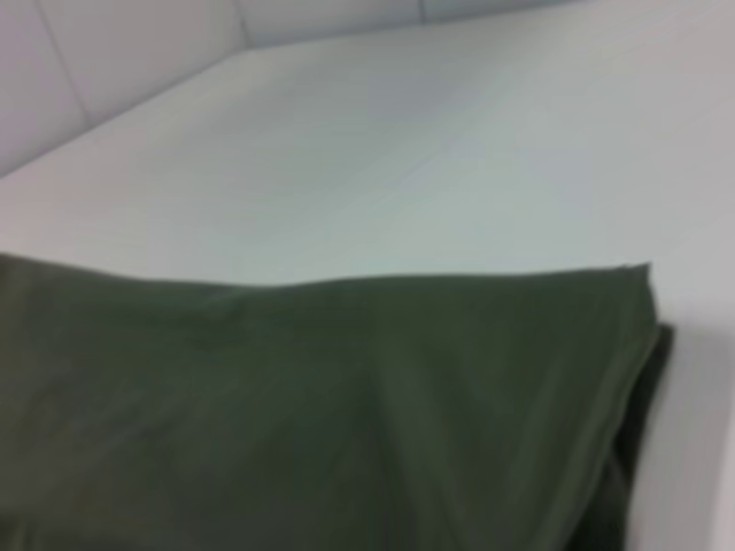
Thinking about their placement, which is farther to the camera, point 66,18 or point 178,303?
point 66,18

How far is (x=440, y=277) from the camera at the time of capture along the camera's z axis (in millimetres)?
413

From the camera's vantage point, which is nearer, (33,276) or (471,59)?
(33,276)

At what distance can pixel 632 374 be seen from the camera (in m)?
0.308

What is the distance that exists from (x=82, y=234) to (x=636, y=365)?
54.4 cm

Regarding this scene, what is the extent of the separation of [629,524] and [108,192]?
67.2 centimetres

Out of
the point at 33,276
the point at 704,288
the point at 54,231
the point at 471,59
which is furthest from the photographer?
the point at 471,59

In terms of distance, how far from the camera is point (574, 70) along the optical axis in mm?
728

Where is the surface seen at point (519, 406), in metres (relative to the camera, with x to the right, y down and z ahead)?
(0.064, 0.056, 0.305)

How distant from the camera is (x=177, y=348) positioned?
0.427 meters

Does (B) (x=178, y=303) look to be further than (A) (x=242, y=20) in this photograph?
No

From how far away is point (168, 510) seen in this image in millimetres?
307

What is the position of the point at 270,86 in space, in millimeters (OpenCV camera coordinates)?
(-151, -279, 1015)

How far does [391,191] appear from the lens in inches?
22.77

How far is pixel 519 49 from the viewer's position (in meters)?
0.852

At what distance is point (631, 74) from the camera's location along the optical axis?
67.8 centimetres

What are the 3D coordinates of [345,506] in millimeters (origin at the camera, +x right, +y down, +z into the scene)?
(-12, 93, 284)

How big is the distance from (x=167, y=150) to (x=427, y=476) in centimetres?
67.5

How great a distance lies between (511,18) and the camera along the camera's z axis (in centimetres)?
100.5

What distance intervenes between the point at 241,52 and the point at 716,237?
3.527 feet

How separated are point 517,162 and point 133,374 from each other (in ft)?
1.095

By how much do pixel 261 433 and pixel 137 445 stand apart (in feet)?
0.221

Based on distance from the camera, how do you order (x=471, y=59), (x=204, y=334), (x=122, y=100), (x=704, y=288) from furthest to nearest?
1. (x=122, y=100)
2. (x=471, y=59)
3. (x=204, y=334)
4. (x=704, y=288)
